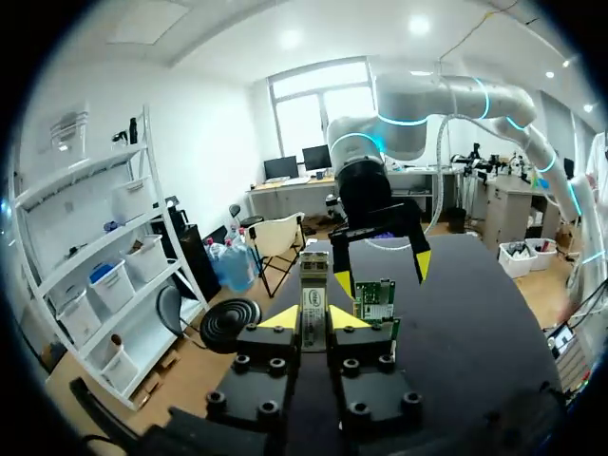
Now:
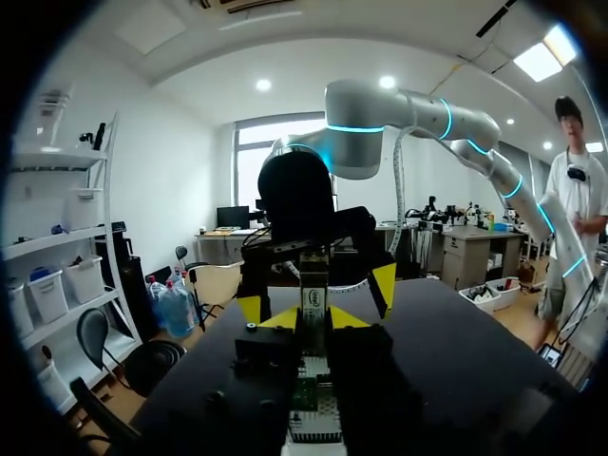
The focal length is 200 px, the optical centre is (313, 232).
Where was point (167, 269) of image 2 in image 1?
[223, 228]
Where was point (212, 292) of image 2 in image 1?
[271, 245]
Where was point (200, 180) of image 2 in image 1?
[243, 138]
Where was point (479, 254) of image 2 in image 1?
[520, 209]
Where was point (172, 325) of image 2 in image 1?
[233, 280]
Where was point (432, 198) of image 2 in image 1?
[477, 145]
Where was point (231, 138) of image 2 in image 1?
[266, 93]
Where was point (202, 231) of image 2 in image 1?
[253, 186]
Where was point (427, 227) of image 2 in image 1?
[473, 174]
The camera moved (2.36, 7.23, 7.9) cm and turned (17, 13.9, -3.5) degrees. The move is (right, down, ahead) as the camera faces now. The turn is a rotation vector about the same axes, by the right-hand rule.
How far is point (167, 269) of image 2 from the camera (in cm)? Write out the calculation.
Same point in image 1: (223, 228)
Lens distortion: too large to triangulate
Depth by eye: about 191.0 cm
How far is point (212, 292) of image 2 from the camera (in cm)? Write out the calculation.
Same point in image 1: (271, 245)
Lens distortion: too large to triangulate
Depth by eye: about 125.6 cm
